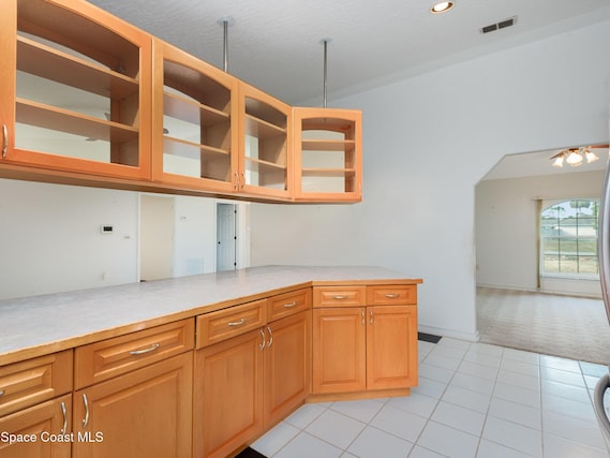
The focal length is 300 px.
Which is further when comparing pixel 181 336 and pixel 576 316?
pixel 576 316

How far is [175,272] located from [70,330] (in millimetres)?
5319

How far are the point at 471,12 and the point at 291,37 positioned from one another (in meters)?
1.44

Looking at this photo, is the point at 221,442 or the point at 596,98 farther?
the point at 596,98

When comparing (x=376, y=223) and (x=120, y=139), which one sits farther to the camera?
(x=376, y=223)

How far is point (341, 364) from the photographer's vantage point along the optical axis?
2046mm

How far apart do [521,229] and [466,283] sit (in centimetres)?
412

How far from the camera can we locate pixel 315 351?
202cm

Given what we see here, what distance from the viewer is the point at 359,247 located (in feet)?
12.7

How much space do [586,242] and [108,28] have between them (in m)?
7.81

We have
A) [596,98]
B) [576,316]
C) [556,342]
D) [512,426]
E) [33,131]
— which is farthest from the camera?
[576,316]

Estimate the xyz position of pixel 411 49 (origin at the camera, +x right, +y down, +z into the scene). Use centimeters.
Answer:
(101, -171, 290)

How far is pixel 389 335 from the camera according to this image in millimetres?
2079

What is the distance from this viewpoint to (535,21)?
254 cm

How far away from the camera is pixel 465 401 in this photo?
2.09 metres

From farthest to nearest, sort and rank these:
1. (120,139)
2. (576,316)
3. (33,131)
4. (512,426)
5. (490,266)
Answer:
(490,266) → (576,316) → (512,426) → (120,139) → (33,131)

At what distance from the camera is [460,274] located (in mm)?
3238

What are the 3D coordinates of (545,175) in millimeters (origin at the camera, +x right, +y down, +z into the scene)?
(4718, -1055, 6029)

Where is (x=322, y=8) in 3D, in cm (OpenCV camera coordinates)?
(13, -166, 227)

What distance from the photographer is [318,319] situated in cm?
203

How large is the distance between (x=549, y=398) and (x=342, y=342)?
1.53 meters

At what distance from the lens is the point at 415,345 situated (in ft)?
6.95

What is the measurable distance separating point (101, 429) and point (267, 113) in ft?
6.86
